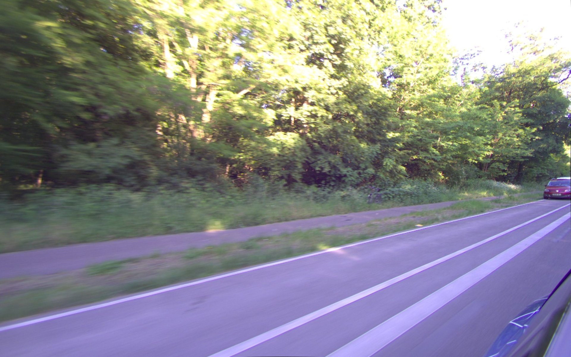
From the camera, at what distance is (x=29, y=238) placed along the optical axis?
6266 millimetres

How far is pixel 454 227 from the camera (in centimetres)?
905

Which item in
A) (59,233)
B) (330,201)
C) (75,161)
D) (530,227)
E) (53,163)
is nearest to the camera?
(59,233)

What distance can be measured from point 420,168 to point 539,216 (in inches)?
551

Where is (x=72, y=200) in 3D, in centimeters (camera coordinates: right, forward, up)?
(-559, 789, -64)

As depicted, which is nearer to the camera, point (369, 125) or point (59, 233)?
point (59, 233)

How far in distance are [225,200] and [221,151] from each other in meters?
2.00

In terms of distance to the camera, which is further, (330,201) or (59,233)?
(330,201)

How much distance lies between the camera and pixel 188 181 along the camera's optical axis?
11394mm

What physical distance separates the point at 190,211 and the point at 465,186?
999 inches

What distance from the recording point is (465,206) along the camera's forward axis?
15.3m

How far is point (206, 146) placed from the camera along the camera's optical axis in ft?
40.0

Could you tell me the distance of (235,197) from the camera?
11.3 metres

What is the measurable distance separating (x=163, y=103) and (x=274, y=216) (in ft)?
17.6

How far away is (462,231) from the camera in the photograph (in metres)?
8.28

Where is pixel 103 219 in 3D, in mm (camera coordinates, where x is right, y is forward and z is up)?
(-4584, 7572, -1103)

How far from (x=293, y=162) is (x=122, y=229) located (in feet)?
27.7

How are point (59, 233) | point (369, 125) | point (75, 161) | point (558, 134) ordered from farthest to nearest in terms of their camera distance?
point (558, 134)
point (369, 125)
point (75, 161)
point (59, 233)

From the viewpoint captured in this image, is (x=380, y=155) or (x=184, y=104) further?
(x=380, y=155)

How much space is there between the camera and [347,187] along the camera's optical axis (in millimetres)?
15389

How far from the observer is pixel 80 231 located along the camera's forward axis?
695cm

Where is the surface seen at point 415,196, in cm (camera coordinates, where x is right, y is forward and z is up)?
(801, 1768, -124)

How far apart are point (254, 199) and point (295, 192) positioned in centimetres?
461
